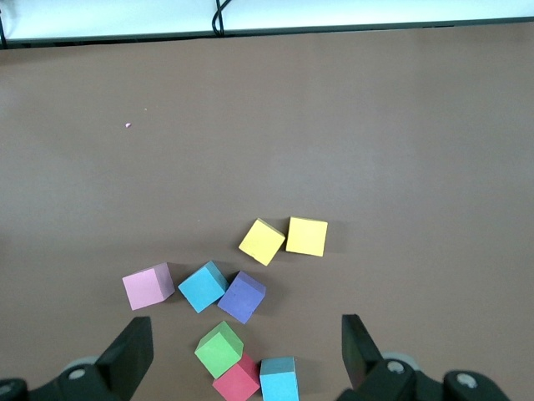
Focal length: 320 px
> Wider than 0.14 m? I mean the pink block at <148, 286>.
No.
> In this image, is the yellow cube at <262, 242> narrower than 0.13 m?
Yes.
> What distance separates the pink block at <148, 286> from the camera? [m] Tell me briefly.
The pink block at <148, 286> sits about 0.554 m away.
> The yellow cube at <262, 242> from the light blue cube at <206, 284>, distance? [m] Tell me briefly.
~0.121 m
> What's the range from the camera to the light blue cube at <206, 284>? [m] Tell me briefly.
0.559 m, roughly.
